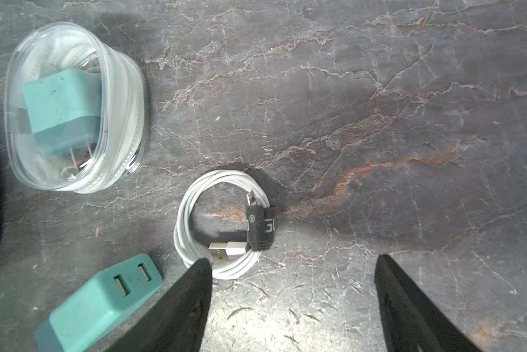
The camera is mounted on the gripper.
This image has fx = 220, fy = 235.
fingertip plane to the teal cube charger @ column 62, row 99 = 8.0 centimetres
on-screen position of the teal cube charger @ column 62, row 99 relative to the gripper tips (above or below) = above
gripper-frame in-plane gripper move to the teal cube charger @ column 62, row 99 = left by 15.2 centimetres, then up by 5.1 centimetres
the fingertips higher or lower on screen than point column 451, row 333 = higher
